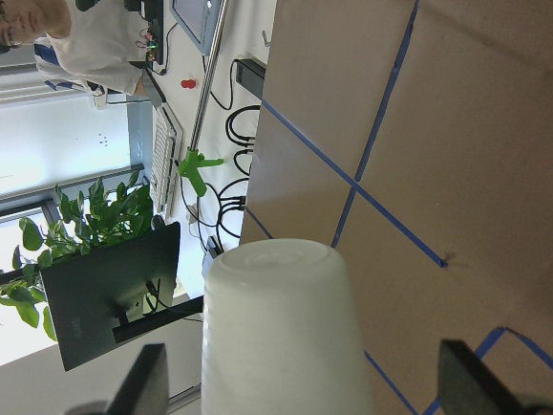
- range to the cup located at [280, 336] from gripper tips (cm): 1.4
